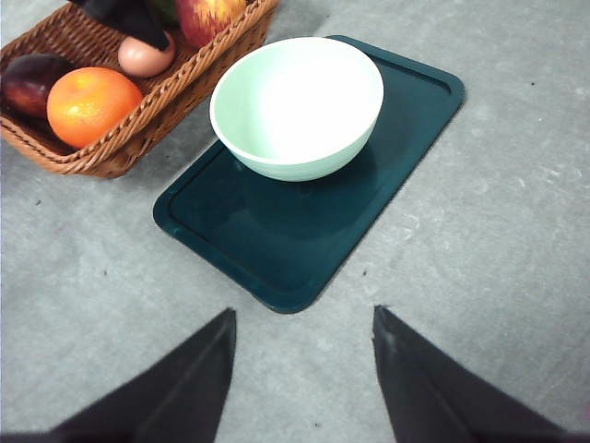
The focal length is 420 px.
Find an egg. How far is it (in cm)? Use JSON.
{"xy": [144, 60], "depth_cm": 40.8}
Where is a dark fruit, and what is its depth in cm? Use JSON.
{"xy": [29, 76], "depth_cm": 36.6}
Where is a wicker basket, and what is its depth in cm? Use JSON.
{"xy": [68, 34], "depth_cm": 42.7}
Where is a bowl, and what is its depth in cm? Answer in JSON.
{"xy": [296, 106], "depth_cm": 37.3}
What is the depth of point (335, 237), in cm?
32.0
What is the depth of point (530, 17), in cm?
42.3
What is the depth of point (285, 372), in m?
0.280
